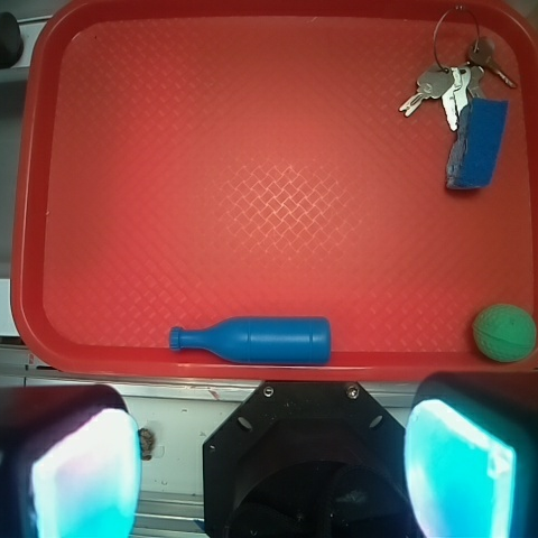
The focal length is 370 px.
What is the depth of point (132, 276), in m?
0.289
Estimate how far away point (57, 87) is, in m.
0.300
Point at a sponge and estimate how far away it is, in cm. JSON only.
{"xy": [478, 144], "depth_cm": 26.4}
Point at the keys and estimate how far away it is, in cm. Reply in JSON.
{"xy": [457, 81], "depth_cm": 28.4}
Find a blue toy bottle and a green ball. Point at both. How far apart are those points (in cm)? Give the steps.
Blue toy bottle: at (252, 339), depth ~ 26.1 cm
Green ball: at (506, 332), depth ~ 25.9 cm
Offset across the image ~ 18.4 cm
Depth offset = 26.1 - 25.9 = 0.2 cm
Straight-line distance = sqrt(offset across the image**2 + depth offset**2) = sqrt(18.4**2 + 0.2**2) = 18.4 cm
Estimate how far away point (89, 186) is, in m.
0.294
